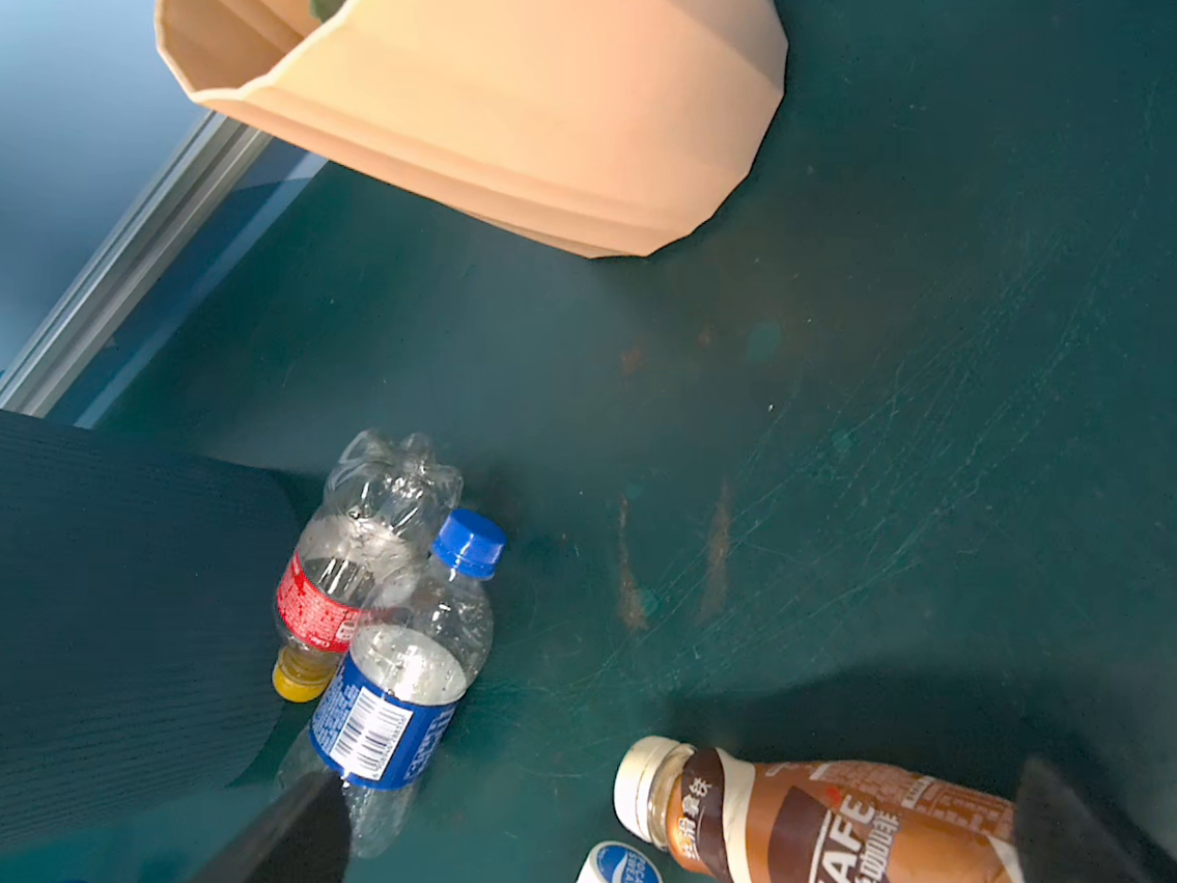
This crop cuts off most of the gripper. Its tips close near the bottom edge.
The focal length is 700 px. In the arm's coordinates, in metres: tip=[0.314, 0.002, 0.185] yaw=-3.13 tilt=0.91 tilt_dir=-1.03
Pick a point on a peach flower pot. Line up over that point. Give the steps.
Peach flower pot: pixel (544, 69)
Spot straight below the gripper: (929, 692)
Offset right in the image ≈ -0.066 m
Offset up in the image ≈ 0.173 m
Image right, in the arm's axes = (cos(yaw), sin(yaw)) = (cos(-3.13), sin(-3.13)) = (-1.000, -0.012)
Image up, in the arm's axes = (-sin(yaw), cos(yaw)) = (0.012, -1.000)
Move = offset right × image right + offset up × image up = -0.066 × (-1.000, -0.012) + 0.173 × (0.012, -1.000) = (0.068, -0.172) m
Goal = tip + move = (0.314, 0.002) + (0.068, -0.172) = (0.382, -0.170) m
Length of the move = √(0.068² + (-0.172)²) = 0.185 m
Lined up before the move (within 0.02 m)? 0.185 ≥ 0.02, so no
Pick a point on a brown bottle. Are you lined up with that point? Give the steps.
Brown bottle: pixel (863, 855)
Spot straight below the gripper: (929, 692)
Offset right in the image ≈ -0.010 m
Offset up in the image ≈ -0.035 m
Image right, in the arm's axes = (cos(yaw), sin(yaw)) = (cos(-3.13), sin(-3.13)) = (-1.000, -0.012)
Image up, in the arm's axes = (-sin(yaw), cos(yaw)) = (0.012, -1.000)
Move = offset right × image right + offset up × image up = -0.010 × (-1.000, -0.012) + (-0.035) × (0.012, -1.000) = (0.010, 0.035) m
Goal = tip + move = (0.314, 0.002) + (0.010, 0.035) = (0.324, 0.037) m
Length of the move = √(0.010² + 0.035²) = 0.036 m
Lined up (within 0.02 m)? 0.036 ≥ 0.02, so no
